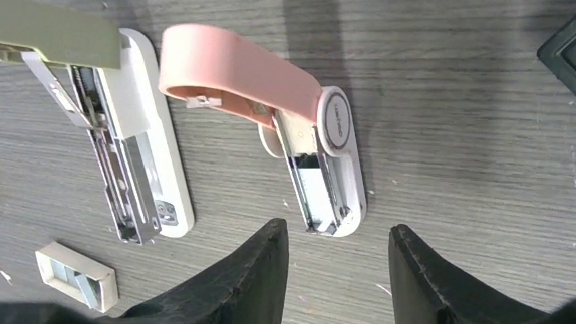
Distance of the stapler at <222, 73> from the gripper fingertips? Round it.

0.07 metres

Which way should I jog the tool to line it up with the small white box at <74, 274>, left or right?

left

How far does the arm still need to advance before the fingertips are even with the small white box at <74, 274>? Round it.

0.06 metres

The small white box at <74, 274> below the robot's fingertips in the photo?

yes

